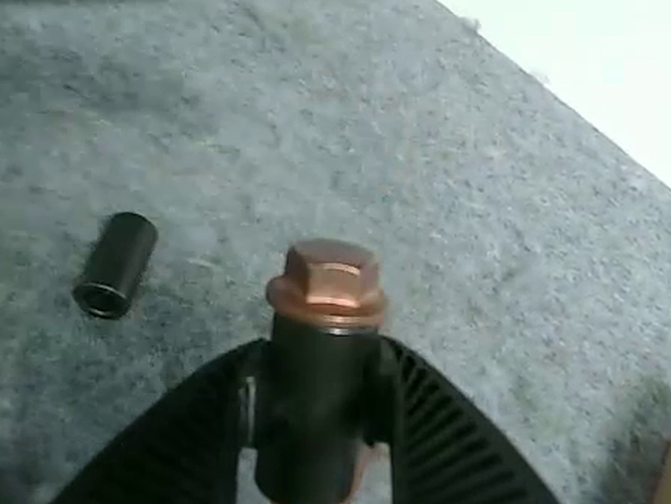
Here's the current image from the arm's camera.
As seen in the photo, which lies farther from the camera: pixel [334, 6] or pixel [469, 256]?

Pixel [334, 6].

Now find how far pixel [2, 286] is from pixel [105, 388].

4.5 centimeters.

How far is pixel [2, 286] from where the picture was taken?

20.8 centimeters.

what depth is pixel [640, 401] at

28.8 centimeters.

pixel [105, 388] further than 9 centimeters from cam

Yes.

